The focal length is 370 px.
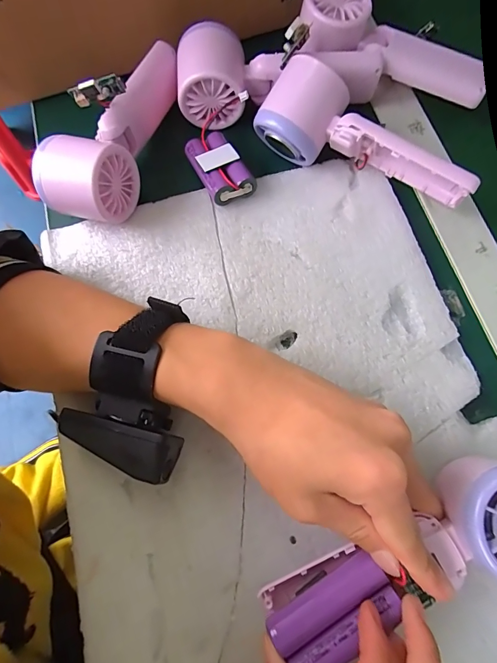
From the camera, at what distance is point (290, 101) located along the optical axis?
27.4 centimetres

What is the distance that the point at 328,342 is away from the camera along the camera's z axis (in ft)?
0.845

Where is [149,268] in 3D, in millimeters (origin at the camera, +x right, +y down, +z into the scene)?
(-75, -48, 279)

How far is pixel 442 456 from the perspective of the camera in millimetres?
232

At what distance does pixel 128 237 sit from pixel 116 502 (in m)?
0.190

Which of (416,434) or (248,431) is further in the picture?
(416,434)

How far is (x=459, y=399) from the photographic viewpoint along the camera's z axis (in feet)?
0.791

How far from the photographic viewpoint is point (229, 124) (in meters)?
0.323

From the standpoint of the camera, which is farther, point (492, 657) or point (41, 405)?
point (41, 405)

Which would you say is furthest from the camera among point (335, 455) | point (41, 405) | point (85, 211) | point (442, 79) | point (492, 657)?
point (41, 405)

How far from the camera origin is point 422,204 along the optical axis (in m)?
0.291

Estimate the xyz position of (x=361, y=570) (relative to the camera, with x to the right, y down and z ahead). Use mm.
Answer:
(59, 126, 193)

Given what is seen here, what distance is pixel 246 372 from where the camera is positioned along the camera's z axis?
18.6cm

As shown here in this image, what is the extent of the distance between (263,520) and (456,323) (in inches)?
7.60

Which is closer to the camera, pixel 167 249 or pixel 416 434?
pixel 416 434

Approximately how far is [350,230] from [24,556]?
346 mm

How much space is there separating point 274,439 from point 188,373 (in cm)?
5.4

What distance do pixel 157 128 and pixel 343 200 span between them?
0.565 feet

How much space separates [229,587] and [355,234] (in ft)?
0.827

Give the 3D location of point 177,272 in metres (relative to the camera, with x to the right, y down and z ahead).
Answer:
(-0.053, -0.045, 0.275)

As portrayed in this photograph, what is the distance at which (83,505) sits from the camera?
0.228 meters

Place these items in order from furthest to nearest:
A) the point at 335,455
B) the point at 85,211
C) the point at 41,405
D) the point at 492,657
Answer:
the point at 41,405 → the point at 85,211 → the point at 492,657 → the point at 335,455

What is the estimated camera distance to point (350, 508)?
17.9cm
